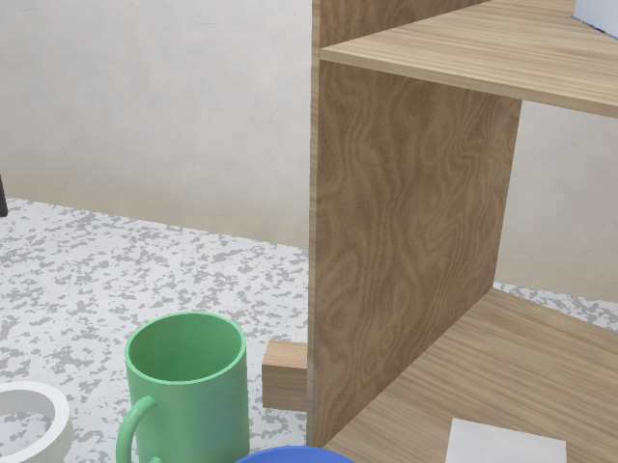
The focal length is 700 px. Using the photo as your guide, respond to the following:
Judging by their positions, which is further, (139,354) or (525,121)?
(525,121)

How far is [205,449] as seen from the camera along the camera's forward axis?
491mm

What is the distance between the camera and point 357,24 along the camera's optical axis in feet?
1.34

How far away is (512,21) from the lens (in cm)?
46.4

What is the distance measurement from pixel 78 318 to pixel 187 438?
26.7 cm

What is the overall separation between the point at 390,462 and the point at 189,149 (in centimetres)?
52.8

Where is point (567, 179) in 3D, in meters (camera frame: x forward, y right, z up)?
(0.772, 0.287, 0.057)

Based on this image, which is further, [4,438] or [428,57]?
[4,438]

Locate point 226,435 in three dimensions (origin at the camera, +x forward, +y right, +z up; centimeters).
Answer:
(49.6, -5.9, -14.6)

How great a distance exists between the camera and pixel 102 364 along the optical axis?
0.64 metres

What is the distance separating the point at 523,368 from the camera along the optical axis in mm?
627

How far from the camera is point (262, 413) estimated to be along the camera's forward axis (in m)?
0.58

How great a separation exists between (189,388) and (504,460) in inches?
9.60

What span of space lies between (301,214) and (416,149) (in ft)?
1.31

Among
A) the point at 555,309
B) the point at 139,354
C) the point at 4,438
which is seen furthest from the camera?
the point at 555,309

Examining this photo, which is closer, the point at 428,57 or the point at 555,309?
the point at 428,57

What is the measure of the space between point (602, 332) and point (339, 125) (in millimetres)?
403

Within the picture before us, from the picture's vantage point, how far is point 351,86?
422 mm

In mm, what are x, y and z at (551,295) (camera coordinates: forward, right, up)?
(746, 261, -69)

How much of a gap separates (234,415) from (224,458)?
0.04 metres

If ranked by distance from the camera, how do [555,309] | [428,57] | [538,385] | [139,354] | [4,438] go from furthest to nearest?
[555,309], [538,385], [4,438], [139,354], [428,57]

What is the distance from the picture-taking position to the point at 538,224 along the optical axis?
2.641ft

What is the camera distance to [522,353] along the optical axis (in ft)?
2.12
